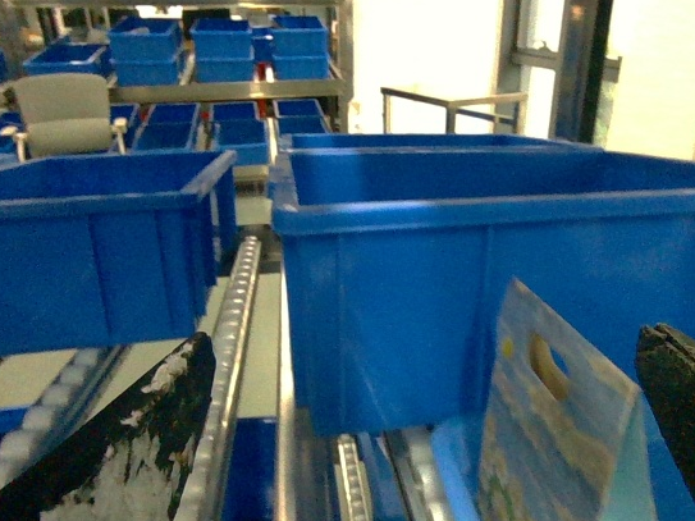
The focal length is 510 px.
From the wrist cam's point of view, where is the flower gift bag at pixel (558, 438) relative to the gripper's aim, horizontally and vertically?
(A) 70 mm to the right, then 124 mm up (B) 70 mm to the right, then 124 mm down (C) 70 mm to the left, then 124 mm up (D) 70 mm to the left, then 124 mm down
(B)

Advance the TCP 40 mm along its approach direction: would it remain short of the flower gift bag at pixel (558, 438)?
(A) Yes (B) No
(A)

